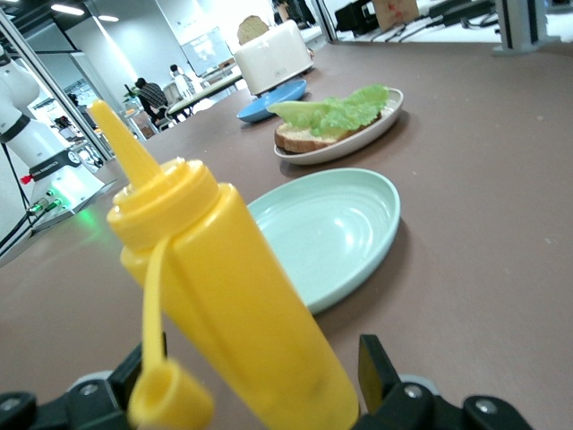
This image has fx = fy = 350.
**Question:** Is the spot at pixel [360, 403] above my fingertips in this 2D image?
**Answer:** No

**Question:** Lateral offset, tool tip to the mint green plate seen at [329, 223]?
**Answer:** Right by 5.0 cm

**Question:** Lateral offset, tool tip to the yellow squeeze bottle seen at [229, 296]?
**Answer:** Left by 0.9 cm

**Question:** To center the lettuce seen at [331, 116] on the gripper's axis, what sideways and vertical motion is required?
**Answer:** Right by 7.1 cm / up by 15.7 cm

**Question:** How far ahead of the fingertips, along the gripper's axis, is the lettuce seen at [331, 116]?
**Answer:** 31.9 cm

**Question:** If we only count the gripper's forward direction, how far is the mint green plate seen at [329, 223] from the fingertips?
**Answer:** 16.2 cm

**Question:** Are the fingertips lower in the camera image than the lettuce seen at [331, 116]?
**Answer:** Yes

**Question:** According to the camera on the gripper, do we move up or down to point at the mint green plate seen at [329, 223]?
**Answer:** Up

